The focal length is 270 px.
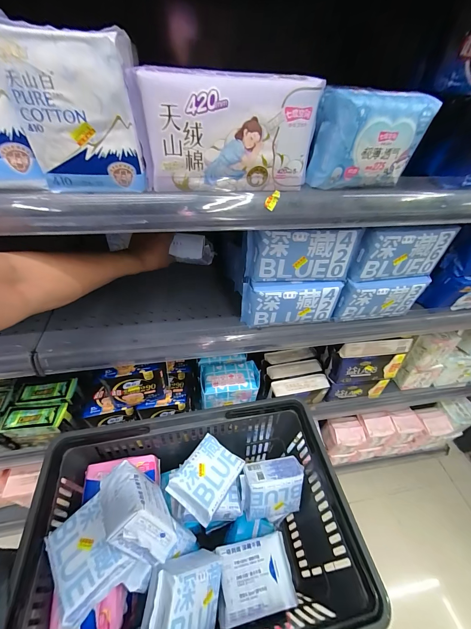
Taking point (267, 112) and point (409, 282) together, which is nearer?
point (267, 112)

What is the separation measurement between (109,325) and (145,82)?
0.354m

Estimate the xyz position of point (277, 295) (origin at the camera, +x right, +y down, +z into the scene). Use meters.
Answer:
(0.068, -0.030, 0.428)

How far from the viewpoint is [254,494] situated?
0.480 meters

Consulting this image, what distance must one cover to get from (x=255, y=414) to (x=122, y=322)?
1.018 feet

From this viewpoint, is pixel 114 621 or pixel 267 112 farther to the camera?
pixel 114 621

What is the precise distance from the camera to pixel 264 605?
0.393m

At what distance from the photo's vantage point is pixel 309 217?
329 mm

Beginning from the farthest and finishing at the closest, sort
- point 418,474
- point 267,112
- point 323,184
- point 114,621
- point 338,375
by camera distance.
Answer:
point 418,474 > point 338,375 > point 114,621 > point 323,184 > point 267,112

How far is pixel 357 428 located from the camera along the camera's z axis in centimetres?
82.4

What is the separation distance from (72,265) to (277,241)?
0.926 feet

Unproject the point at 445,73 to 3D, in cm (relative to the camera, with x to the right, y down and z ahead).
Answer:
(27.2, -31.2, 34.5)

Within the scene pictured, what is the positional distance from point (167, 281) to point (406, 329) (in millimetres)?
501

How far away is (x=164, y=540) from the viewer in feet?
1.210

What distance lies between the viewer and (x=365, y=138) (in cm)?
28.2

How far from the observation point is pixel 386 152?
298mm

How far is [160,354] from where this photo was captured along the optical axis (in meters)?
0.464

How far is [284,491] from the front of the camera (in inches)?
19.23

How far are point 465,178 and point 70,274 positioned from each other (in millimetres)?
522

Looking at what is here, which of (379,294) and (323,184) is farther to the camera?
(379,294)

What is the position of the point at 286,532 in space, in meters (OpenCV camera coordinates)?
(0.109, 0.463, 0.566)

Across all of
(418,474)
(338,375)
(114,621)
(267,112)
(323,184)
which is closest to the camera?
(267,112)

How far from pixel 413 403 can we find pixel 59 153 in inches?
37.19
